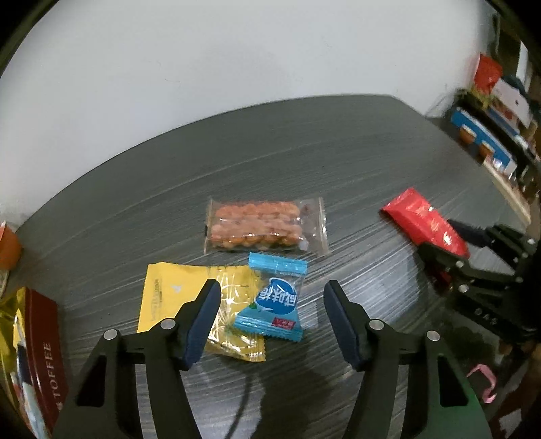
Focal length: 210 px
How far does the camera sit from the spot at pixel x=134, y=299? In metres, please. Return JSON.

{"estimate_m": 0.146}

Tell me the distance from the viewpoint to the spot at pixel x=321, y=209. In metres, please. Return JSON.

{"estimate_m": 0.182}

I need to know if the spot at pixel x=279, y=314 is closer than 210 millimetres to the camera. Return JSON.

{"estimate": true}

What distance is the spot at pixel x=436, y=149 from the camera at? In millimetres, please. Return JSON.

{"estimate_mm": 274}

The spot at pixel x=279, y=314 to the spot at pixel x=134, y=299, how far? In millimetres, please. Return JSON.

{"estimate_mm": 128}

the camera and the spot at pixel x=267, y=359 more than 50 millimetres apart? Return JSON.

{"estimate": true}

